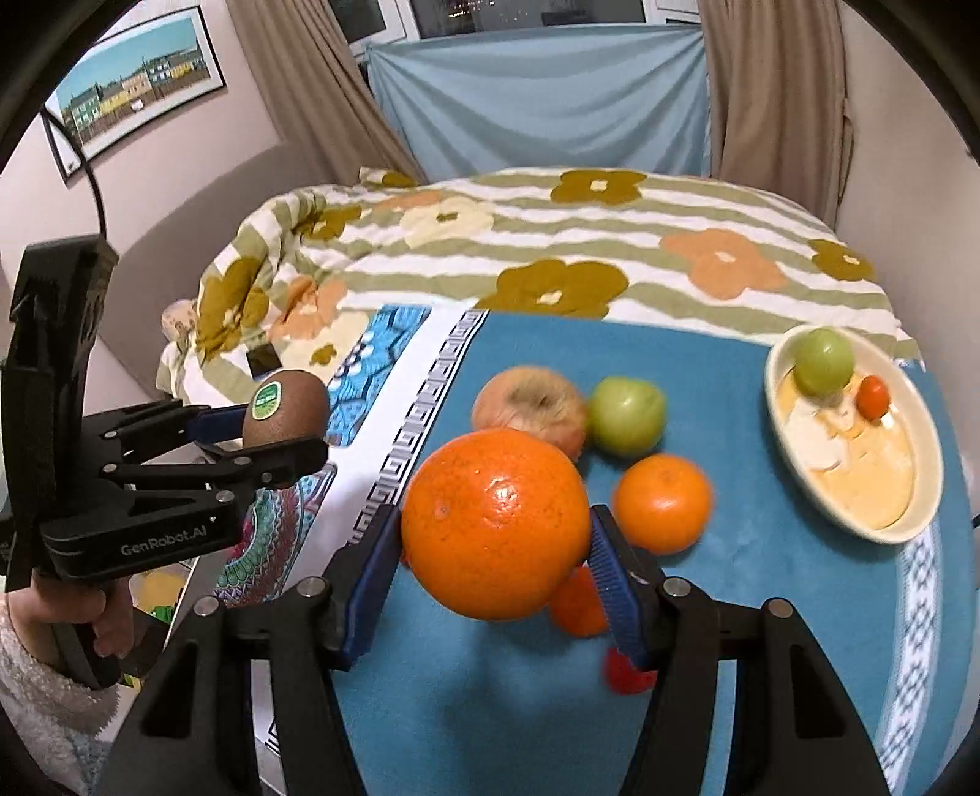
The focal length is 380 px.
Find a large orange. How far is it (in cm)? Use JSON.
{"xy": [492, 524], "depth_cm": 9.5}
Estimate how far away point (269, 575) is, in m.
0.236
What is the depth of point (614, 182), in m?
0.884
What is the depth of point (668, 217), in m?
0.749
